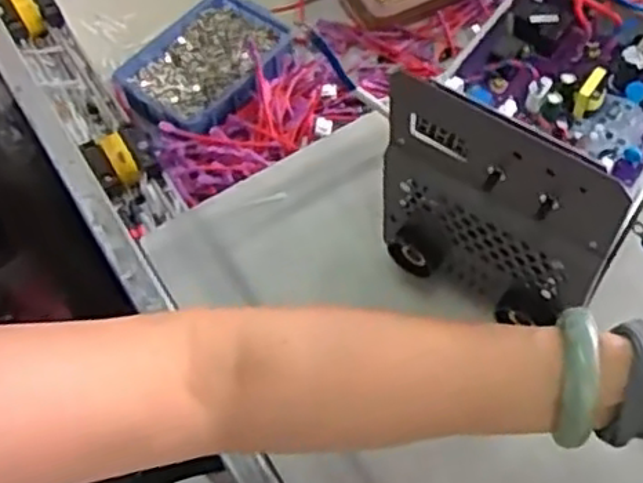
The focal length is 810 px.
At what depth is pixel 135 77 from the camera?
0.76m

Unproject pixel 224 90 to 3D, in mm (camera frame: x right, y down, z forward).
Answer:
(-88, -139, 745)

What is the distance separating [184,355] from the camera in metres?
0.37

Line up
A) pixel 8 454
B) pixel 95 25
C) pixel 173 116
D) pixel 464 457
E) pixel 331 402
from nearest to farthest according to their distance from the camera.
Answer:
pixel 8 454 < pixel 331 402 < pixel 464 457 < pixel 173 116 < pixel 95 25

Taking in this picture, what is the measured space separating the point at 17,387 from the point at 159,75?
488mm

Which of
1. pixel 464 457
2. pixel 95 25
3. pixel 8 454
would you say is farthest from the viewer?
pixel 95 25

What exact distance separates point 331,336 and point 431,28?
522 millimetres

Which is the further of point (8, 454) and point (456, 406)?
point (456, 406)

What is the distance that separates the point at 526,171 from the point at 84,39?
569 millimetres

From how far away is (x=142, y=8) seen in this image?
87.1 centimetres

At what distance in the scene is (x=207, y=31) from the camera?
2.576 ft

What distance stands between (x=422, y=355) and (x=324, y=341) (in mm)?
49

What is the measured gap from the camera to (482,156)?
464 mm

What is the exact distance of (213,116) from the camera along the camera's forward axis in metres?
0.72

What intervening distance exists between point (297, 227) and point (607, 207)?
26.9cm

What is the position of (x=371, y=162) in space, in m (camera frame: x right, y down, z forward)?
(0.042, -0.065, 0.661)

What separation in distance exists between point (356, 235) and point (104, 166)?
9.49 inches

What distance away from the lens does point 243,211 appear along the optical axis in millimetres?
641

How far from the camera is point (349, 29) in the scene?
816 mm

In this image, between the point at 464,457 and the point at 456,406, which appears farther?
the point at 464,457

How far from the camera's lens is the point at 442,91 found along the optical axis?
0.44 metres

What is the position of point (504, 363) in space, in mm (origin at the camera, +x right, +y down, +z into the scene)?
(91, 60, 400)

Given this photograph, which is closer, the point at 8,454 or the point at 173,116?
the point at 8,454
